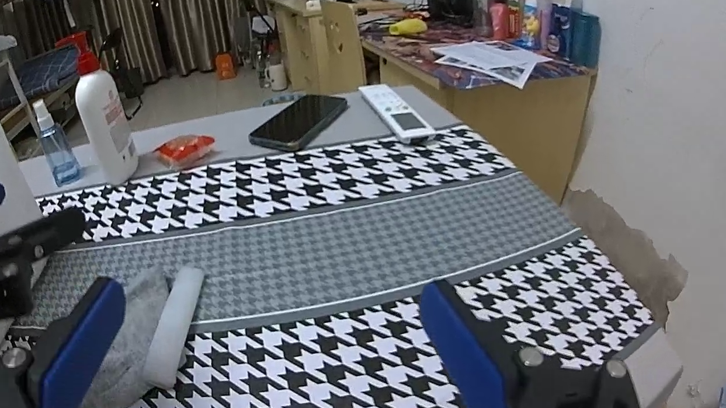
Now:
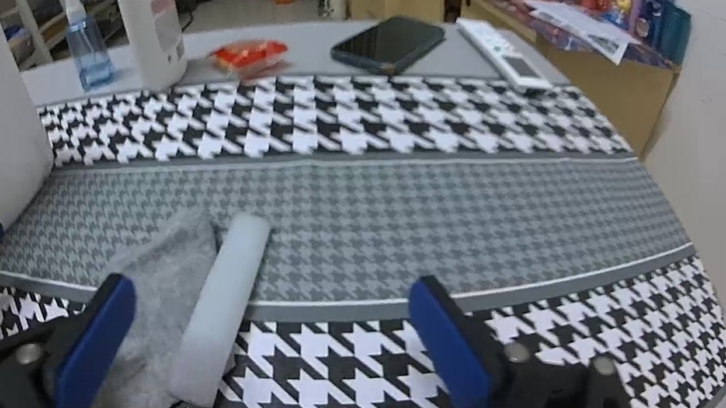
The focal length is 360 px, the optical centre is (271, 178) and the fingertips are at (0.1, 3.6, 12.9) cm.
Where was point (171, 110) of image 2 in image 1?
[129, 199]
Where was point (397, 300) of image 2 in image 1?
[292, 310]
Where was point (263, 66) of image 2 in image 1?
[196, 157]
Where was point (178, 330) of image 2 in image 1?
[147, 343]
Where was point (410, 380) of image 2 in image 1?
[303, 359]
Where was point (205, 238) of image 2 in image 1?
[161, 284]
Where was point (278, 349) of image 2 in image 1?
[213, 348]
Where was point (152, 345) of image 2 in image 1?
[132, 354]
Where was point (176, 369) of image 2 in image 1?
[148, 365]
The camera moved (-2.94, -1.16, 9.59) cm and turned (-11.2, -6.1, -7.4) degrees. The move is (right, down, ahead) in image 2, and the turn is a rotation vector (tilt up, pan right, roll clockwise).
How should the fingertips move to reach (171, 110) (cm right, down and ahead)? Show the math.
In image 1: (129, 199)
Lens distortion: small
Corrected for the turn = (129, 199) rotated by (11.2, 6.1, 7.4) degrees = (173, 113)
Parallax in y = 113 − 110 = 3 px, too small to triangulate
Depth ≈ 31.9 cm
Right of the camera ≈ -9.2 cm
Down from the camera ≈ -6.3 cm
Offset = (right, down, depth) − fingertips = (-9.2, -6.3, 31.9) − (0.1, 3.6, 12.9) = (-9.3, -9.9, 19.0) cm
Is that point where the fingertips would close? no
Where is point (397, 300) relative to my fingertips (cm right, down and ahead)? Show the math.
In image 1: (292, 310)
Lens distortion: too large to triangulate
Depth ≈ 16.1 cm
Right of the camera ≈ 6.2 cm
Down from the camera ≈ 6.0 cm
Offset = (right, down, depth) − fingertips = (6.2, 6.0, 16.1) − (0.1, 3.6, 12.9) = (6.1, 2.4, 3.2) cm
Is that point where the fingertips would close? no
